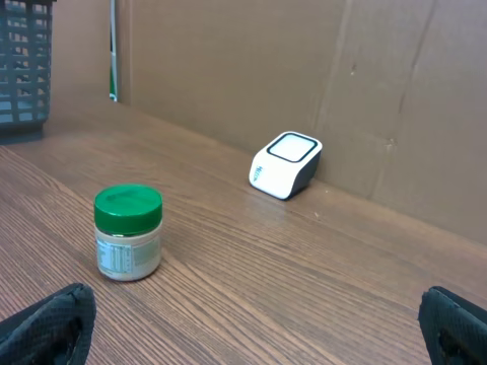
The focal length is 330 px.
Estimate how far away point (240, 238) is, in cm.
45.2
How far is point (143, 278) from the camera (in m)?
0.36
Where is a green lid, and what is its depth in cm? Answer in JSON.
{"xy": [129, 202], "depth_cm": 33.0}
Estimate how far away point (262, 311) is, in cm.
33.9
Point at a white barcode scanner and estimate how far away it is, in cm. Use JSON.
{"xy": [284, 162], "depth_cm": 56.9}
